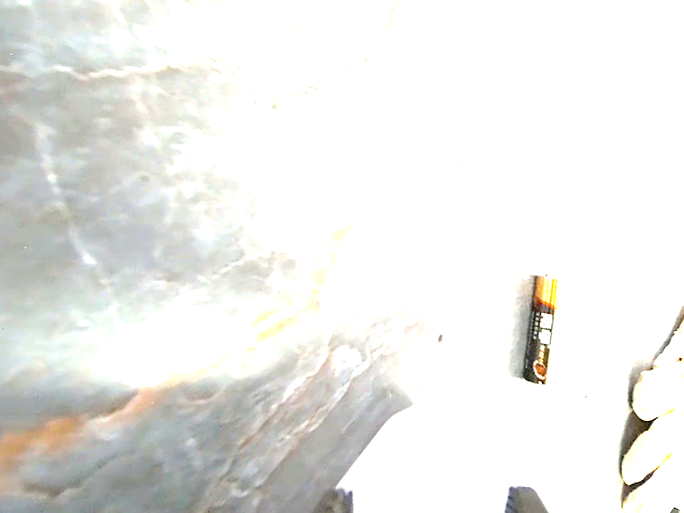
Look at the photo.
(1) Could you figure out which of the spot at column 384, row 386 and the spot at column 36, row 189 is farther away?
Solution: spot at column 384, row 386
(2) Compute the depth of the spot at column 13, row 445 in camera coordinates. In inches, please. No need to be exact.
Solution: 3
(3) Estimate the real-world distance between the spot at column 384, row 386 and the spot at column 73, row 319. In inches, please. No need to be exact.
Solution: 3
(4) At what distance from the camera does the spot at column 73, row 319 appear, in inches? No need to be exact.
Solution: 3
